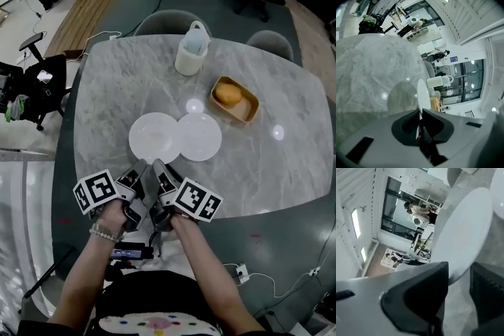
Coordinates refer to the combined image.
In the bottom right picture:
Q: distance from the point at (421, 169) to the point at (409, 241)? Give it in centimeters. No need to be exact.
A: Around 320 cm, point to point.
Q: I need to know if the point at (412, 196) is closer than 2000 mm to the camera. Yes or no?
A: no
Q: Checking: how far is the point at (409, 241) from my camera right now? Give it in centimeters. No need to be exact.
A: Roughly 506 cm from the viewpoint.
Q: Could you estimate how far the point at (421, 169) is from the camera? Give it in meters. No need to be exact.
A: The camera is 2.29 m from the point at (421, 169).
